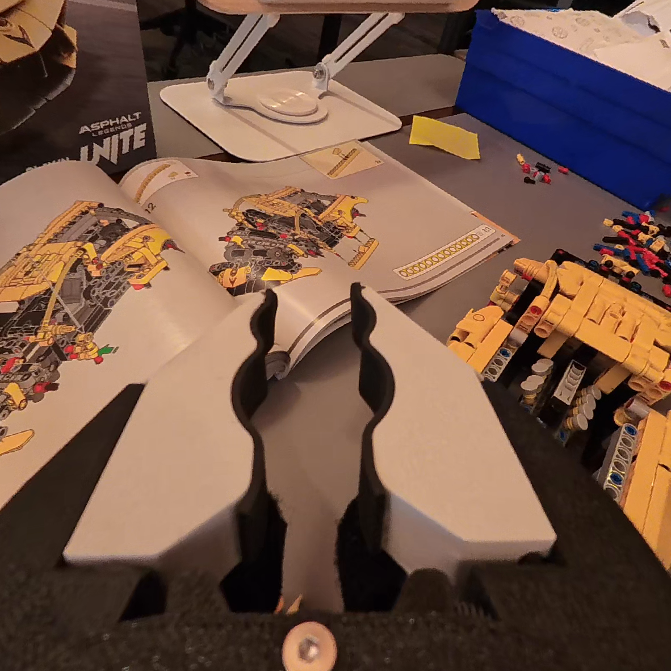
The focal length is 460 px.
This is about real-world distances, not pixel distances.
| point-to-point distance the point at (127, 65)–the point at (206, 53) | 2.336m |
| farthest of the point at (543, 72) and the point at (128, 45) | the point at (543, 72) |
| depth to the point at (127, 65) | 0.305m |
